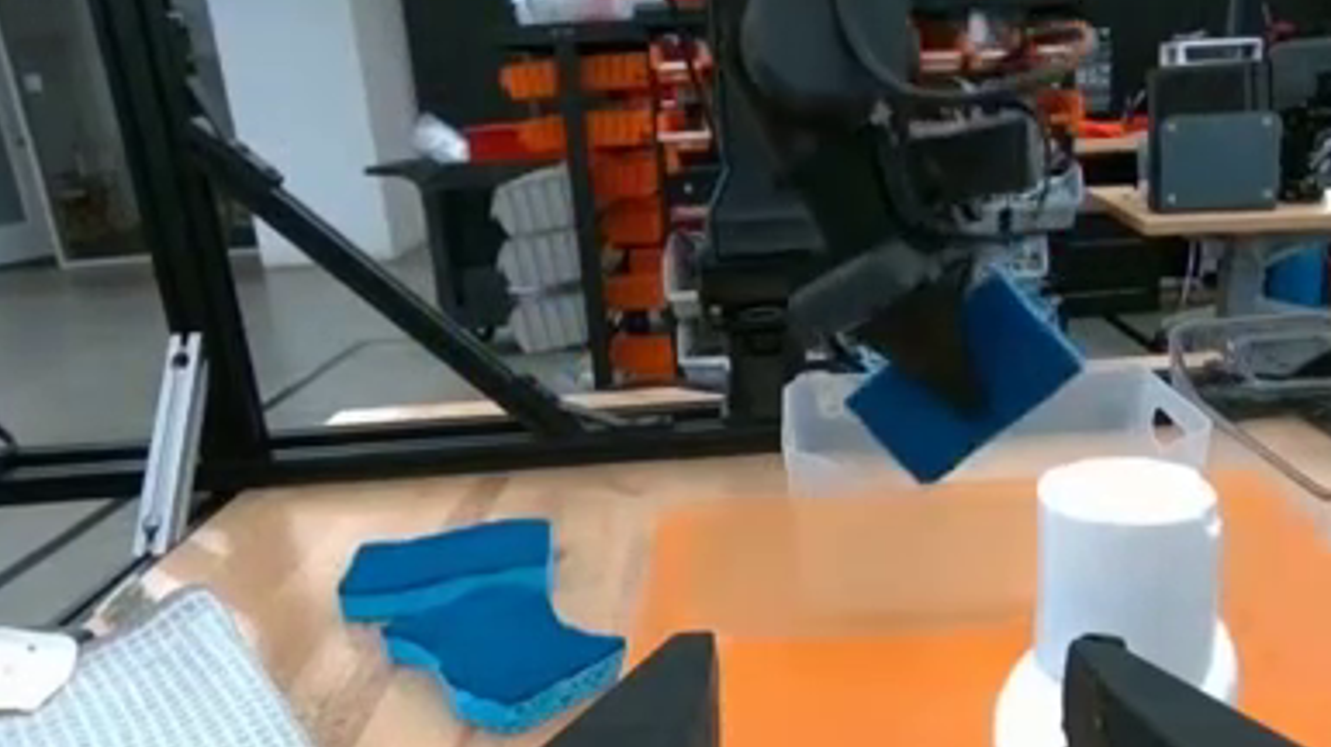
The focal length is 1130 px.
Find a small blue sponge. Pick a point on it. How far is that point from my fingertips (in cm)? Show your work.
Where the fingertips would meet: at (912, 679), depth ≈ 10.9 cm
Small blue sponge: at (921, 430), depth ≈ 49.4 cm
Ahead = object depth - fingertip depth = 49.4 - 10.9 = 38.5 cm
Right of the fingertips ≈ 4.1 cm
Down from the fingertips ≈ -4.3 cm
Total distance = sqrt(ahead^2 + right^2 + down^2) = sqrt(38.5^2 + 4.1^2 + (-4.3)^2) = 39.0 cm
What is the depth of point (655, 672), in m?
0.094
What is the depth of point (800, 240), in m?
0.685
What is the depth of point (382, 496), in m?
0.711
